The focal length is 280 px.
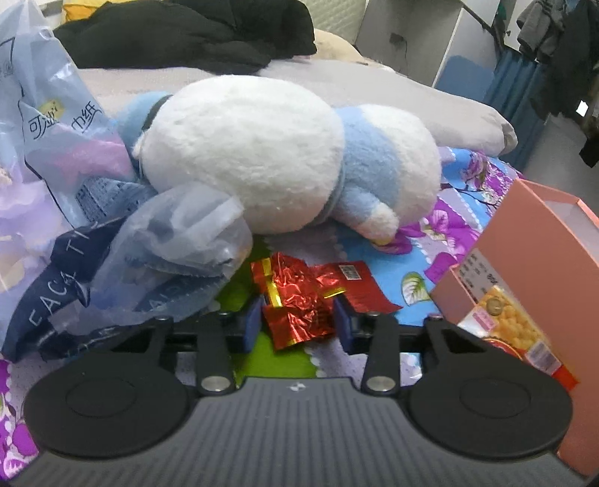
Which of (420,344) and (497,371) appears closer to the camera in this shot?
(497,371)

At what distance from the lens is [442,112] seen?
1.744 ft

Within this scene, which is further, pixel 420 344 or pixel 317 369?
pixel 317 369

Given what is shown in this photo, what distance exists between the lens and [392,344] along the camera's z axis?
78mm

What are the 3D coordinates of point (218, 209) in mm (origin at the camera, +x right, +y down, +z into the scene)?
(-34, -11, 116)

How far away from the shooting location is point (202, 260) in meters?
0.108

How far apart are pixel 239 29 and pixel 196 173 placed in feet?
1.756

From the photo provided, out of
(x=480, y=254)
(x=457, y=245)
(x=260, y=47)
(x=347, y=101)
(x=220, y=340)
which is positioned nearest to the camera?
(x=220, y=340)

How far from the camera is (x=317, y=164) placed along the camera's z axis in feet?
0.478

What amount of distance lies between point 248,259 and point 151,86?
27.1cm

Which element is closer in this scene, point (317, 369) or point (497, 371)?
point (497, 371)

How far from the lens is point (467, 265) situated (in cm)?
17.4

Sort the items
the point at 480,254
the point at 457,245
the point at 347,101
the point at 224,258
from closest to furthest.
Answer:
the point at 224,258 < the point at 480,254 < the point at 457,245 < the point at 347,101

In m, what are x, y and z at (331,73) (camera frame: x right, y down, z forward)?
(0.071, -0.345, 0.530)

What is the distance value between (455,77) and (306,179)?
1.848 m

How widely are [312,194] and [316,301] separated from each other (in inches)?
2.24

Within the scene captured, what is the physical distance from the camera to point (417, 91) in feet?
2.029

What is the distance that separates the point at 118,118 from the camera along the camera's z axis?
6.11 inches

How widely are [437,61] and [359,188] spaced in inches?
74.72

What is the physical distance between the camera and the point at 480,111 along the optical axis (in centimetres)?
71.6

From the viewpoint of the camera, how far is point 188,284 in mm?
114

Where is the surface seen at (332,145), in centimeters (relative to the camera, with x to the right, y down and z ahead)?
(2.0, -5.1, 15.6)

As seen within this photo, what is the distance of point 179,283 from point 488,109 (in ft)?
3.510
